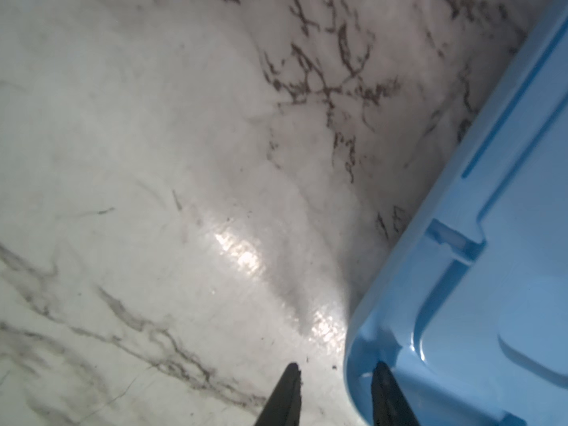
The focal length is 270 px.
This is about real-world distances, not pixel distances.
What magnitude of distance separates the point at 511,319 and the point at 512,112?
67 millimetres

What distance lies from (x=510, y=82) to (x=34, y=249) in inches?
6.37

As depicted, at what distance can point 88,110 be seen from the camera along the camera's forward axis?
0.094 metres

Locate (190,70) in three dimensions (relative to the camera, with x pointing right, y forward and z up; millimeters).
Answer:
(-25, 84, 37)

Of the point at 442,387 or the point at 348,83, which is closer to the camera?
the point at 348,83

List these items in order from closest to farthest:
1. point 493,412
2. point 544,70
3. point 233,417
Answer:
point 544,70 → point 493,412 → point 233,417

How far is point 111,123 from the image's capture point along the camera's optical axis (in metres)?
0.094

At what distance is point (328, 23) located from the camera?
0.072 metres

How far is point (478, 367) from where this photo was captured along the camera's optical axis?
8.9cm

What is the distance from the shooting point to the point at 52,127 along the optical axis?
9.8cm

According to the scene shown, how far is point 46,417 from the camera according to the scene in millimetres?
146

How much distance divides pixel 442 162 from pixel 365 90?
3.1 cm

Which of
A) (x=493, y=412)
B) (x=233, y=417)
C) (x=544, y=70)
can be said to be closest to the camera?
(x=544, y=70)

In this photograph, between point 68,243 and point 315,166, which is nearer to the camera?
point 315,166

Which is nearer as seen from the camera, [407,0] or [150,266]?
[407,0]

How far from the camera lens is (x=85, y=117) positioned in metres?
0.095

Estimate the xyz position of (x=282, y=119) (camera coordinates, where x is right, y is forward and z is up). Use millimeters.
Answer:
(1, 82, 26)

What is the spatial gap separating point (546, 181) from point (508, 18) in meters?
0.043

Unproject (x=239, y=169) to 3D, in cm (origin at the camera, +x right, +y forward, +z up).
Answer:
(-1.3, 9.0, 1.3)

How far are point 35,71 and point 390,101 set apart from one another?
10.2cm

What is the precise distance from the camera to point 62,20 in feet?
0.286

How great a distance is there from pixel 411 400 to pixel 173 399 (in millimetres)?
105

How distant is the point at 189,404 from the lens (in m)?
0.128
